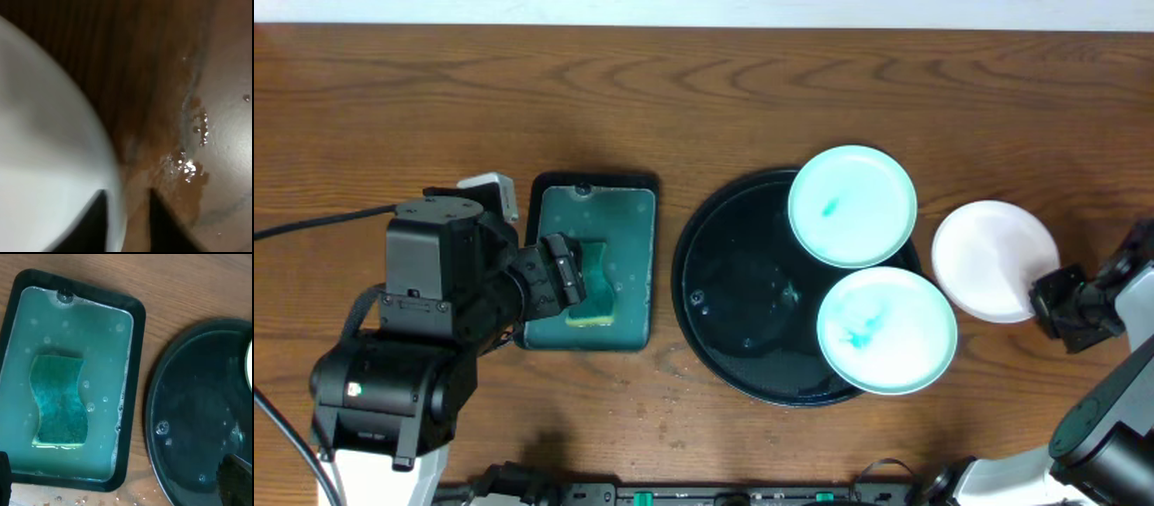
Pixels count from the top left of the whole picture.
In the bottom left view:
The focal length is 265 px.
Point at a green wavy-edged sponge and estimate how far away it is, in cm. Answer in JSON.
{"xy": [58, 399], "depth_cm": 34.5}
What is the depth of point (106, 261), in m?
0.44
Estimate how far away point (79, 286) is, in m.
0.39
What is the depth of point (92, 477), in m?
0.36
